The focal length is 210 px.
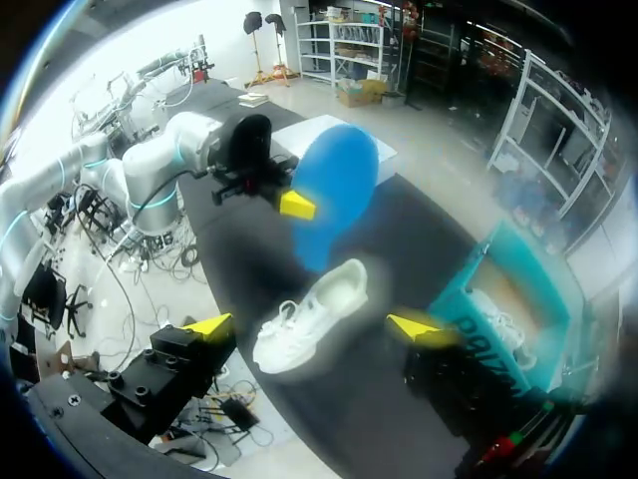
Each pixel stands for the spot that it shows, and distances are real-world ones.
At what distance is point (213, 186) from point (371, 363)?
0.755m

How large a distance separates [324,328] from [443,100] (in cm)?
514.9

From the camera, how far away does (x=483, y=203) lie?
161.0cm

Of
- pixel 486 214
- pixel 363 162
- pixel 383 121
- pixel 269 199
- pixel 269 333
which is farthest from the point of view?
pixel 383 121

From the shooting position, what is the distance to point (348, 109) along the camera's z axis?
2.650 meters

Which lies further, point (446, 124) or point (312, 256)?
point (446, 124)

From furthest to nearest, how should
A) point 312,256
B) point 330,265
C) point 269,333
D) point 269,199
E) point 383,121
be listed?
point 383,121 → point 330,265 → point 269,333 → point 312,256 → point 269,199

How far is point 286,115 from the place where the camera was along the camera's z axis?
1.004m

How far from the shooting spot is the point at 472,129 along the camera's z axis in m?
2.497

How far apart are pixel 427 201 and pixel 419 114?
3.077 metres

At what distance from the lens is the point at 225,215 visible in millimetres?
626

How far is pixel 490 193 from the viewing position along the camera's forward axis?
1685 mm

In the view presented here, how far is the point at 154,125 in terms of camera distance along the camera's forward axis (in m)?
2.739

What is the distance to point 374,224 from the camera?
57.2cm

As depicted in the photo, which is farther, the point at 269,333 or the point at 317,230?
the point at 269,333

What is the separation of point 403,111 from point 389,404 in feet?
11.762

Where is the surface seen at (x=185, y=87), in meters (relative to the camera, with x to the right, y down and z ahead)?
(-2.141, -2.608, 2.351)

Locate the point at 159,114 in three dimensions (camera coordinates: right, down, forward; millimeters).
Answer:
(-2775, -2302, 2515)

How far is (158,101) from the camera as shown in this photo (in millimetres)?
2427

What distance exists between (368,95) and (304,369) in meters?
3.416

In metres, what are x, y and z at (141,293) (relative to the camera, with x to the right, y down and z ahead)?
(-1.412, 0.428, 1.271)

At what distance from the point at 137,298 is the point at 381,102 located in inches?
158.28

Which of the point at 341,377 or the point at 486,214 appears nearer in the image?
the point at 341,377
